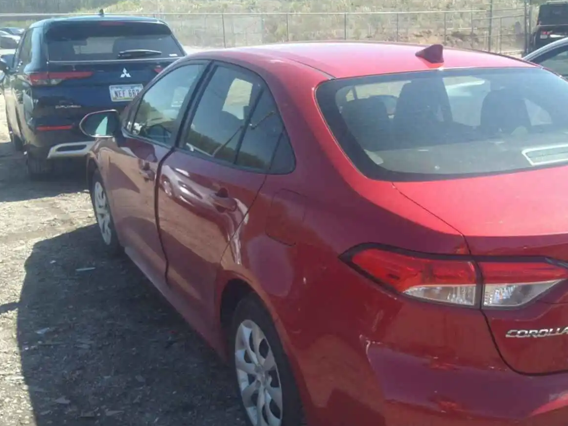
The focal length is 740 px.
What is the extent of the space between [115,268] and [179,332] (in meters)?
1.37

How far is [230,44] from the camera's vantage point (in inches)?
1272

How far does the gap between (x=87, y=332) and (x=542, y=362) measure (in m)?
3.14

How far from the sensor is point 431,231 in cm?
214

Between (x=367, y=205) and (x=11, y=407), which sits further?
(x=11, y=407)

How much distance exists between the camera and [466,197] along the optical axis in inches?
91.8

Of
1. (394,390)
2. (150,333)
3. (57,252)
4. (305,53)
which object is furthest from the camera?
(57,252)

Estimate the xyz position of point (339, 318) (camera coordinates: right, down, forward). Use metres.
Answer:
(0.18, 0.34, 2.35)

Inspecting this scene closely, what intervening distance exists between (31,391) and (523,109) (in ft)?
9.16

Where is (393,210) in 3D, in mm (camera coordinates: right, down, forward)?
(341, -9, 2291)

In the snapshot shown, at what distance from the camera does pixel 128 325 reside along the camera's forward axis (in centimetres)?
462

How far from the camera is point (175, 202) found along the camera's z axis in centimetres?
382

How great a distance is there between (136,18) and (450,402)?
7.68 m

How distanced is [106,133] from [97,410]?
2.09 meters

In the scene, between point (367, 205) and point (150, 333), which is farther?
point (150, 333)

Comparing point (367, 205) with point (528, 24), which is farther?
point (528, 24)

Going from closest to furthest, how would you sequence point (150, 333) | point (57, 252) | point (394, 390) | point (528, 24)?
point (394, 390) < point (150, 333) < point (57, 252) < point (528, 24)

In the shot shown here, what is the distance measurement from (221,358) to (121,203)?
5.96ft

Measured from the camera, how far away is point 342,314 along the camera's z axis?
2.34 m

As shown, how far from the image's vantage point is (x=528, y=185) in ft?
7.93

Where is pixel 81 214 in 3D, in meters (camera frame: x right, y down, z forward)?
(-1.94, 0.02, 7.34)

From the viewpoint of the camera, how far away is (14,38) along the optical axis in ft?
159

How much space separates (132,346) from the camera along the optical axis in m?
4.33
